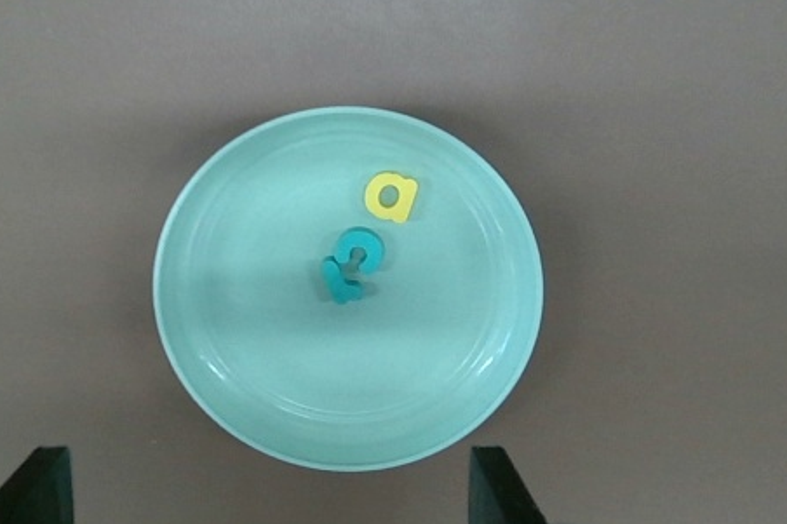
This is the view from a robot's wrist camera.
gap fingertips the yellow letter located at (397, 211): 20.0 cm
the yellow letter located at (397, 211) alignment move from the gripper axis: right 5.2 cm, then up 4.3 cm
